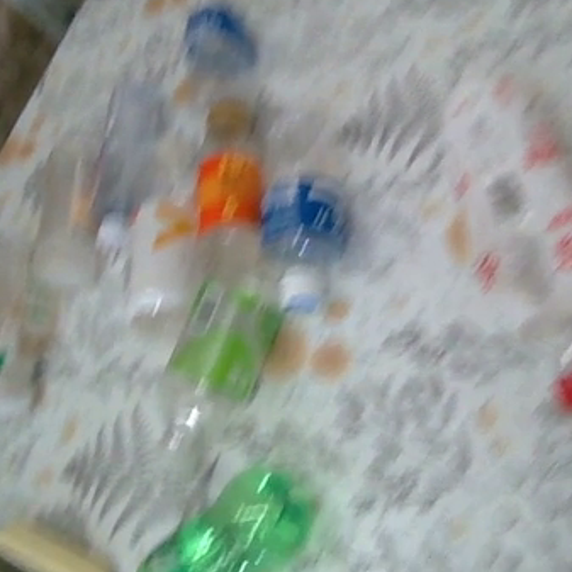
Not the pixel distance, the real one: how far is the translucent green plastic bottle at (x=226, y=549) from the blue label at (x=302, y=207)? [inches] About 9.1in
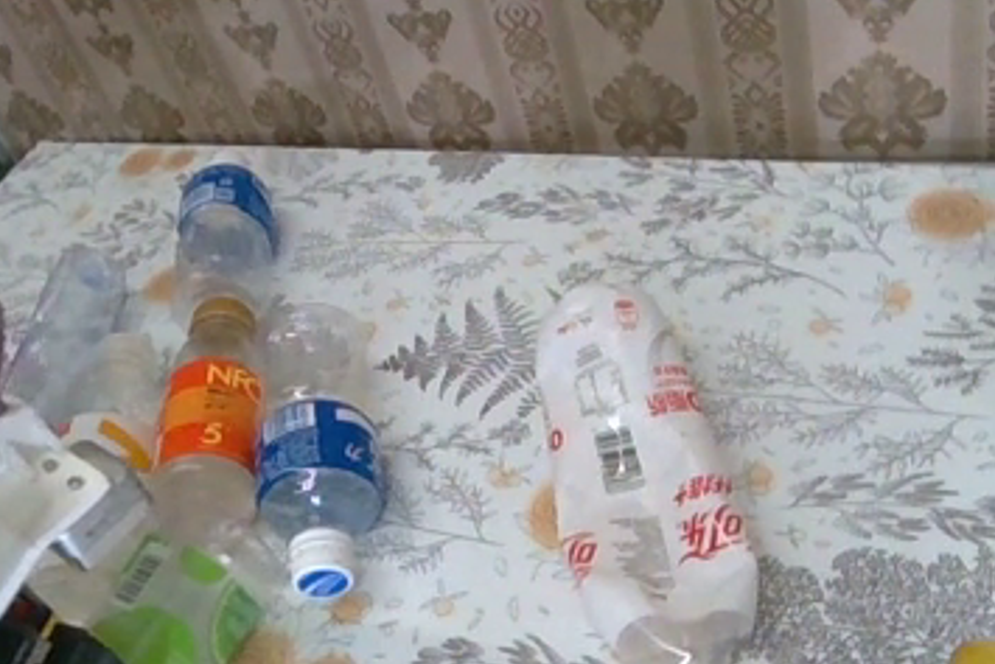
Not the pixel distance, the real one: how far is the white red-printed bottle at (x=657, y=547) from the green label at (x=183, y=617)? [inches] About 8.5in
